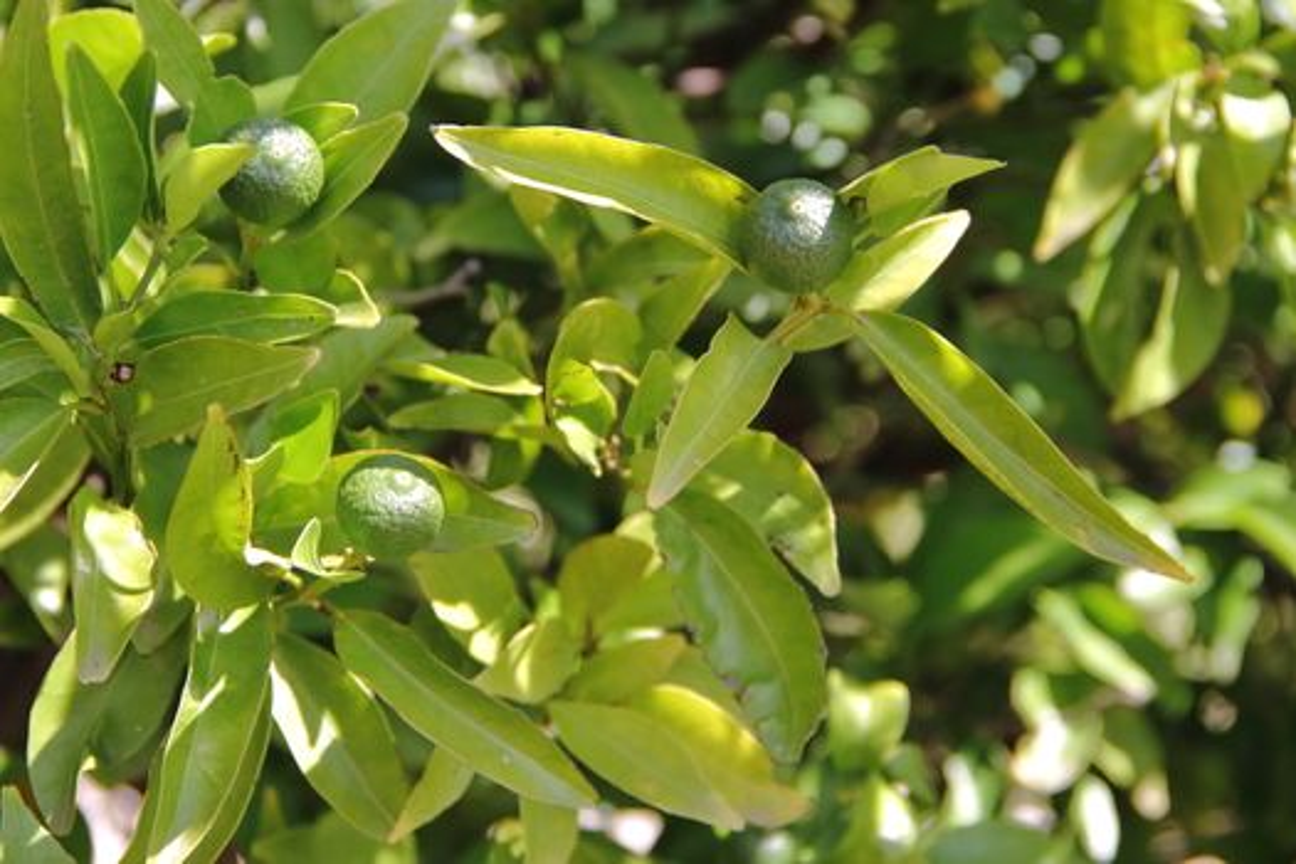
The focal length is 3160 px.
How far would I have to move to get from the green leaf at (1005,443) to the green unripe tangerine at (796,235) in a straight line, in centimetres? 6.0 centimeters
what's the real distance the point at (1045,465) to the point at (87,527)
I need it in centimetres. 19.2 centimeters
At what distance from the camera does the green unripe tangerine at (796,235) appear, in centimetres? 62.8 centimeters
I'm wondering how far the point at (875,741) is from the point at (578,502). I need it in centimetres. 9.9 centimeters
Pick the farther one: the point at (87,527) or the point at (578,502). The point at (578,502)
Tell me the distance from the viewpoint to the green leaf at (1005,443). I need it in centimetres. 63.5 centimeters
